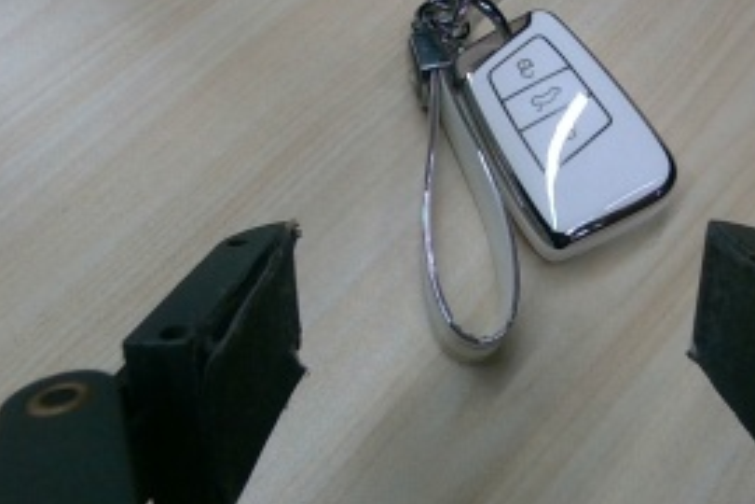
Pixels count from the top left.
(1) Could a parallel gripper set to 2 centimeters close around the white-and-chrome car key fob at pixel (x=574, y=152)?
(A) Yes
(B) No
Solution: (B) No
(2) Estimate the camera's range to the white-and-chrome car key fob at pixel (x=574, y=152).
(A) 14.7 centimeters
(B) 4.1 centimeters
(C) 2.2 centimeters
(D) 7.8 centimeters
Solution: (A) 14.7 centimeters
